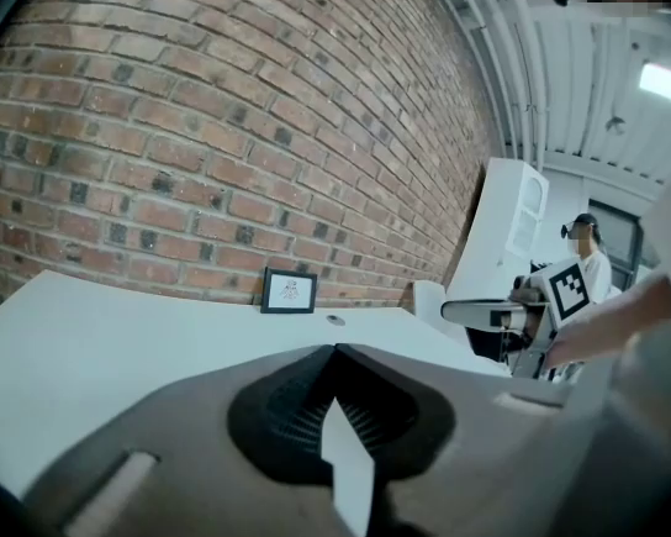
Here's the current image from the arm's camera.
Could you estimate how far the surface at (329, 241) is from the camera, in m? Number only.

0.533

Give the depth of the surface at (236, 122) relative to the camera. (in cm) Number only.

28.0

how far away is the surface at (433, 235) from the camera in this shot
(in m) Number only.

0.917

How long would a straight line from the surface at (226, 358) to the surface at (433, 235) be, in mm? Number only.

1009

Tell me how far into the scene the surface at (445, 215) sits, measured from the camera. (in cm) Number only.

93.3

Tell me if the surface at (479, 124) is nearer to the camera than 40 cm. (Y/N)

N.

